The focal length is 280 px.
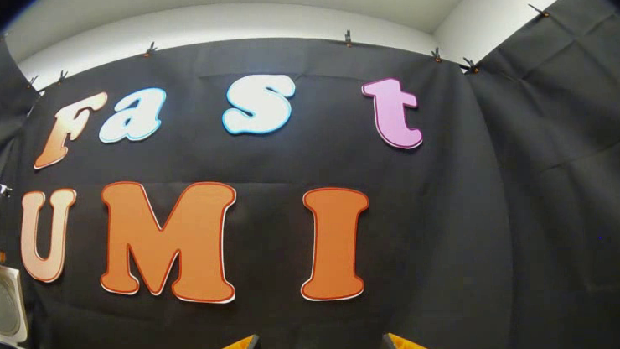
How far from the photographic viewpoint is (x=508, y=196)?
0.734m

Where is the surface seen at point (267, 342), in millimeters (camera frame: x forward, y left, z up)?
(504, 105, -437)

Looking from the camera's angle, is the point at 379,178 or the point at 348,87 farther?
the point at 348,87

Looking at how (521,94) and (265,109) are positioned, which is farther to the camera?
(521,94)

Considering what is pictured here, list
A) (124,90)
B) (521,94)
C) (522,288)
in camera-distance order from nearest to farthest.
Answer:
1. (522,288)
2. (124,90)
3. (521,94)

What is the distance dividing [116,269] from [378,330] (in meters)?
0.687

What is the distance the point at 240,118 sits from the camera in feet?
2.276

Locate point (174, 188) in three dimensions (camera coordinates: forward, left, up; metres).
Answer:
(0.577, 0.318, -0.025)

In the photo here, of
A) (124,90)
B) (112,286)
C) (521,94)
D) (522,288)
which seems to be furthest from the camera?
(521,94)

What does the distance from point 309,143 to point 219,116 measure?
0.261 m

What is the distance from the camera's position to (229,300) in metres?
0.507

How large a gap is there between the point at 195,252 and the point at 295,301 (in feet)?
0.859

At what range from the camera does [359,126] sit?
773mm

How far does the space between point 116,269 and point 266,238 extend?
0.385 metres

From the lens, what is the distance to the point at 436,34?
1762 millimetres

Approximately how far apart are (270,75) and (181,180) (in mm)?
453

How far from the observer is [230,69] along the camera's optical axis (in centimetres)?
78.9

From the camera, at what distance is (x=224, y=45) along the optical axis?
33.11 inches

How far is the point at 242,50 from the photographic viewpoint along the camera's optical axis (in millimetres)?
839

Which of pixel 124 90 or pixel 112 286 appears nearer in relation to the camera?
pixel 112 286

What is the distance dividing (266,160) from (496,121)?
92.8 centimetres

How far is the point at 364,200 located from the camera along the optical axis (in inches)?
26.19

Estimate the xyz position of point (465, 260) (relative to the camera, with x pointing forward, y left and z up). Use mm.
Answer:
(600, -422, -245)
